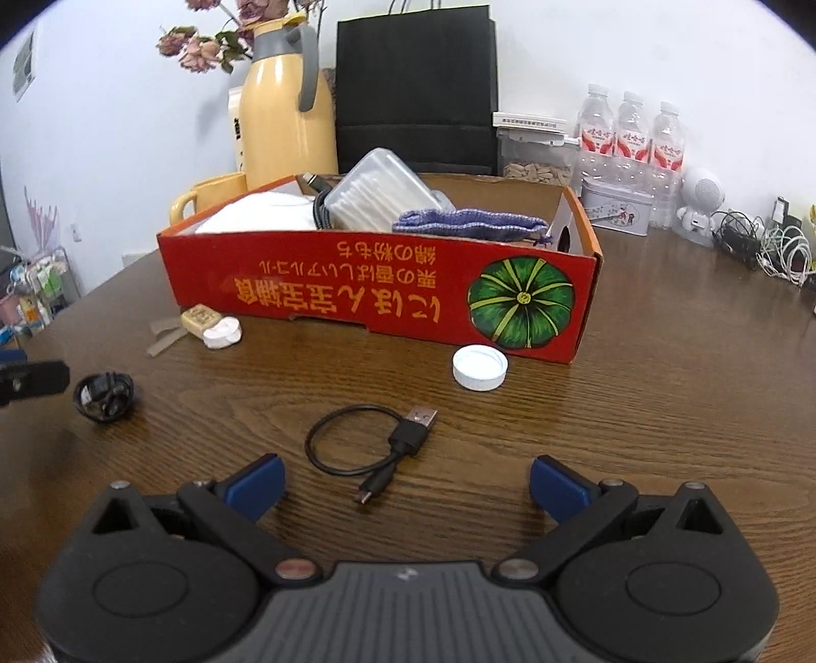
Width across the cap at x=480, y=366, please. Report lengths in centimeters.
3.0 cm.
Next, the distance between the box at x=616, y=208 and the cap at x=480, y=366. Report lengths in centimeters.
42.4 cm.
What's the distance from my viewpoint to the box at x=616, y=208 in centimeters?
44.9 cm.
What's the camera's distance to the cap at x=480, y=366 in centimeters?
20.3 cm.
